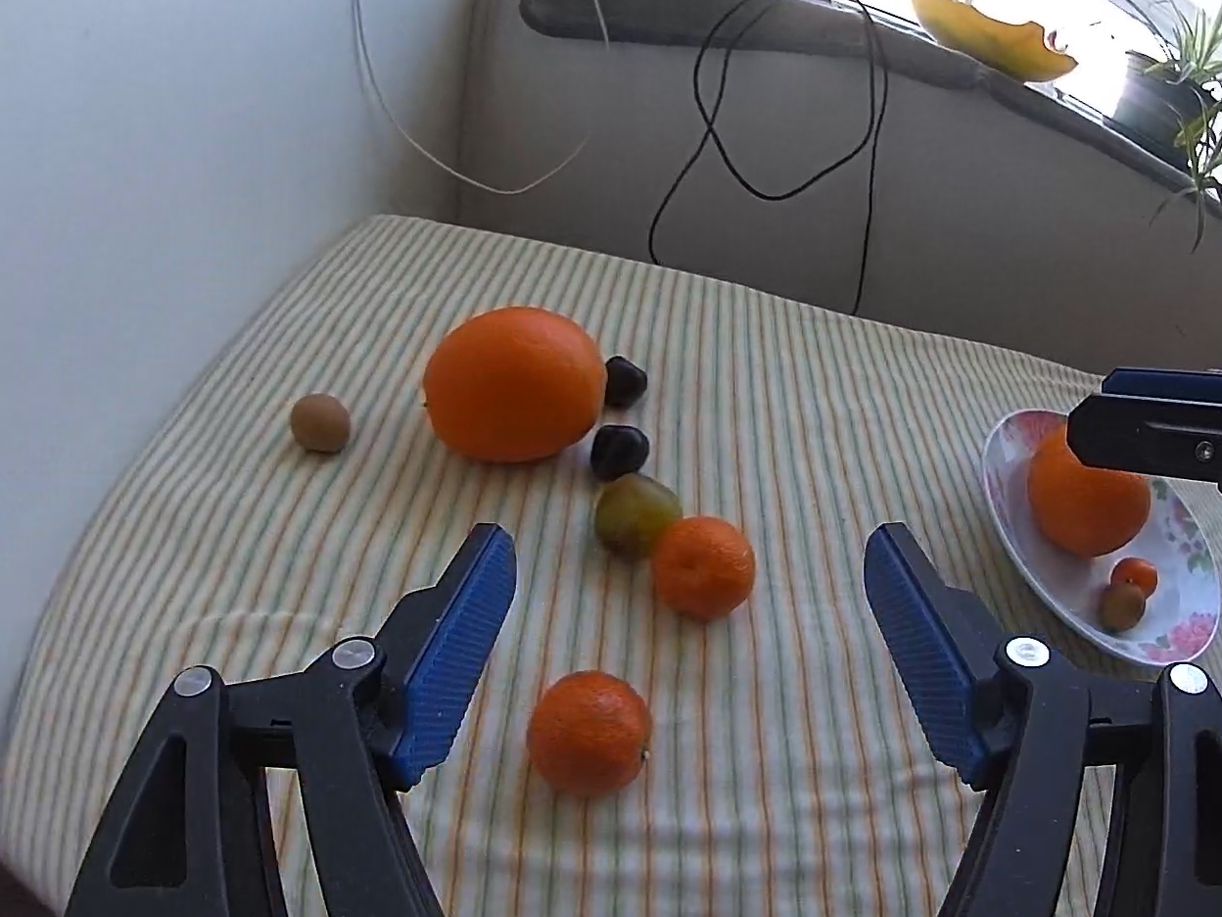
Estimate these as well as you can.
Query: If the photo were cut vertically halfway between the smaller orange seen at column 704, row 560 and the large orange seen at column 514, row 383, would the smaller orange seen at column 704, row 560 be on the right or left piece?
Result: Right
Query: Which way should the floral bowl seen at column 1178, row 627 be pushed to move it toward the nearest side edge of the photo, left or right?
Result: Right
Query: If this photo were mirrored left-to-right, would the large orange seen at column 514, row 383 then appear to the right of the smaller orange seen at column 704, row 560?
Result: Yes
